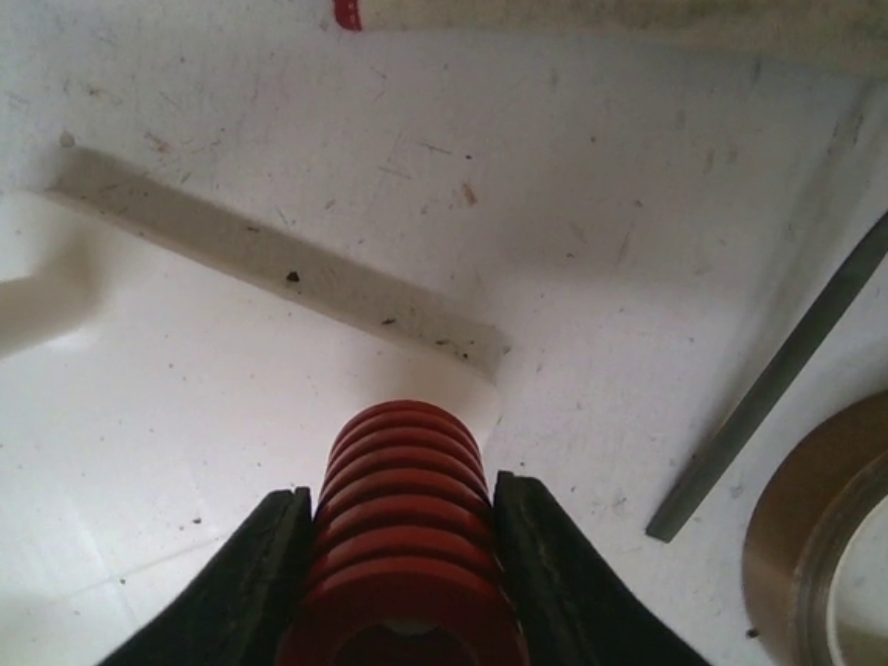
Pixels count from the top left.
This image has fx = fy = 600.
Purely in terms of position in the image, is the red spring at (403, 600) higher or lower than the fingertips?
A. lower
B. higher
A
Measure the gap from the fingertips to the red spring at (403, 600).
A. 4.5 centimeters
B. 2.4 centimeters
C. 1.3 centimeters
B
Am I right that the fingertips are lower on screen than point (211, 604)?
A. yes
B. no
B
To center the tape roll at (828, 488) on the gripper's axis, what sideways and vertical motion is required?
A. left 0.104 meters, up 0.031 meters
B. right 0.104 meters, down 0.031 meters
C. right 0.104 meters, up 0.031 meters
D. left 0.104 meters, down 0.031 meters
B
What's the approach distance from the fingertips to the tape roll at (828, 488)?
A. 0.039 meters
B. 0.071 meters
A
